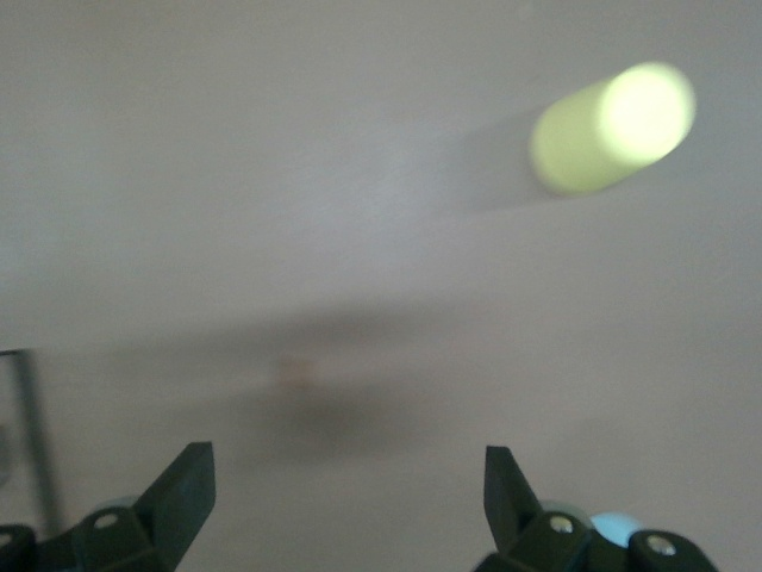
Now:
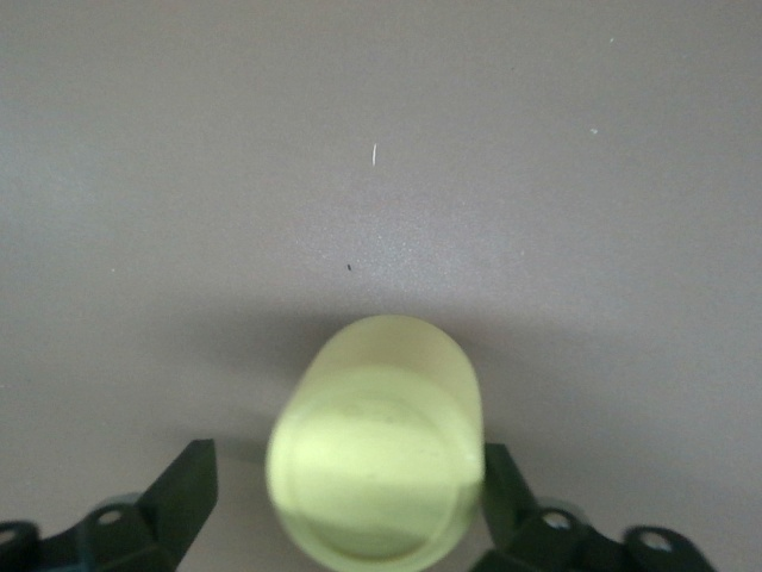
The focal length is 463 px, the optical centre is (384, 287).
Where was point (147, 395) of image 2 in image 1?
[451, 189]
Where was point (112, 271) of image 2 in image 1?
[405, 126]
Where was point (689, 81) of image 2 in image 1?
out of view
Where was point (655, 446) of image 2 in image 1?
[718, 113]
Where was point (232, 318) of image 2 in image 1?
[484, 128]
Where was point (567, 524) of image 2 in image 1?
on the gripper
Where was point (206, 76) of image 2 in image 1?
out of view
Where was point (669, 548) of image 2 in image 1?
on the gripper
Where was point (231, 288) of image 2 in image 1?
[477, 111]
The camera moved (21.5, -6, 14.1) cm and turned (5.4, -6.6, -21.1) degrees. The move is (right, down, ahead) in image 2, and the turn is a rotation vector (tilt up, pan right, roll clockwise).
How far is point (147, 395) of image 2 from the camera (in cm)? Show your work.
In image 1: (451, 189)
Lens distortion: small
Corrected for the turn = (451, 189) rotated by (-5.4, 6.6, 21.1) degrees = (528, 272)
Shift in x = 528 - 147 = 381 px
Pixels from centre = 528 - 384 = 144 px
Depth = (focal length · move right - pixels from centre · move ahead) / shift = (463 · 21.5 - 144 · 14.1) / 381 = (9954.5 - 2030.4) / 381 = 7924.1 / 381 = 20.8 cm
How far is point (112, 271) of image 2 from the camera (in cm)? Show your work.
In image 1: (405, 126)
Lens distortion: small
Corrected for the turn = (405, 126) rotated by (-5.4, 6.6, 21.1) degrees = (505, 198)
Shift in x = 505 - 112 = 393 px
Pixels from centre = 505 - 384 = 121 px
Depth = (focal length · move right - pixels from centre · move ahead) / shift = (463 · 21.5 - 121 · 14.1) / 393 = (9954.5 - 1706.1) / 393 = 8248.4 / 393 = 21.0 cm
